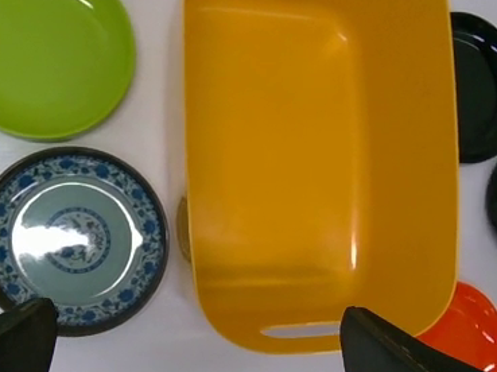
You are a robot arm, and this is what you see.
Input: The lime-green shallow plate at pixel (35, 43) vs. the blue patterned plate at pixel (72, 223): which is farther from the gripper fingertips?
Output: The lime-green shallow plate.
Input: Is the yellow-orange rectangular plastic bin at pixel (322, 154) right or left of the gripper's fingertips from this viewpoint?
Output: Right.
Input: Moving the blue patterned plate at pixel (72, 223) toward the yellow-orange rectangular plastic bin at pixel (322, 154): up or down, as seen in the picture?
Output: Up.
